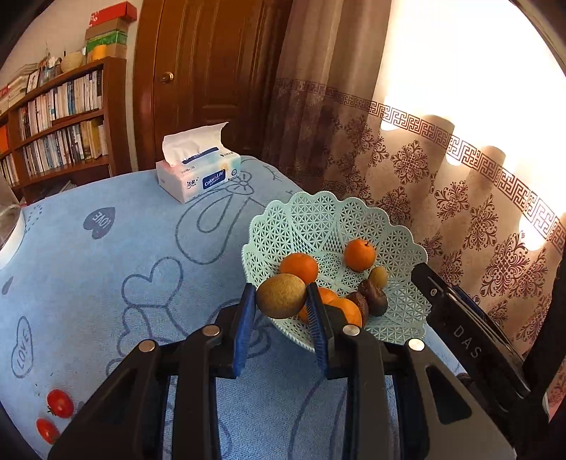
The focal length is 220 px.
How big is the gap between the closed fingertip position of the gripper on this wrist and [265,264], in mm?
97

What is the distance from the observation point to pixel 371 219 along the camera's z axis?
11.17 inches

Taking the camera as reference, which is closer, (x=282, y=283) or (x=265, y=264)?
(x=282, y=283)

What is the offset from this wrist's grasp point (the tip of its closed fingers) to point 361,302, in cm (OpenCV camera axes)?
(7.6, 3.0, 5.7)

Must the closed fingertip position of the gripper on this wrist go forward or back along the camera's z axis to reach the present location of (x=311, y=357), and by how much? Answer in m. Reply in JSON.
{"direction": "forward", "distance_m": 0.046}

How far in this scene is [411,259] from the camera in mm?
241

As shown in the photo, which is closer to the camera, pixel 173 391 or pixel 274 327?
pixel 173 391

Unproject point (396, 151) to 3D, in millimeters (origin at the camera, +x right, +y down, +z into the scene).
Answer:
(338, -240, 544)

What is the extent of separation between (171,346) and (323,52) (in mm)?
950

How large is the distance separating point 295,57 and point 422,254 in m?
0.906

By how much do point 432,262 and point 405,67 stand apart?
0.600 metres

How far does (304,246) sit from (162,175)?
0.859ft

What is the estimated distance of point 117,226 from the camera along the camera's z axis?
252 millimetres

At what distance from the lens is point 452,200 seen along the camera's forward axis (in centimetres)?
38.6

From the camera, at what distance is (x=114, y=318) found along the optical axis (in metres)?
0.160

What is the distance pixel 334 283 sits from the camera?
244mm

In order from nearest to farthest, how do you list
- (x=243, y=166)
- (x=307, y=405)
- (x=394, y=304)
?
(x=307, y=405) < (x=394, y=304) < (x=243, y=166)

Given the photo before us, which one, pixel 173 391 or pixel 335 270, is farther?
pixel 335 270

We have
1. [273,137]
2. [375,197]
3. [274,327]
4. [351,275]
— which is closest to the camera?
[274,327]

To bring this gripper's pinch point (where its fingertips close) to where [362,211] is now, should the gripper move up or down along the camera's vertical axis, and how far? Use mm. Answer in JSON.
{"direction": "up", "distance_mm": 65}

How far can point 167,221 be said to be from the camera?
10.90 inches

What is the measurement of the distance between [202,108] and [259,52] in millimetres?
456

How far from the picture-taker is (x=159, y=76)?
0.809 m

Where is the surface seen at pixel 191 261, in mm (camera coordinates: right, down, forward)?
(-103, 33, 236)

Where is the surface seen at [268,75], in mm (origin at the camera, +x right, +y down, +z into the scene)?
(-72, -895, 999)

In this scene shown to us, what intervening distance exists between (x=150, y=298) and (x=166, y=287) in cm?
2.3

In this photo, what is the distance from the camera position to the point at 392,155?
0.555 m
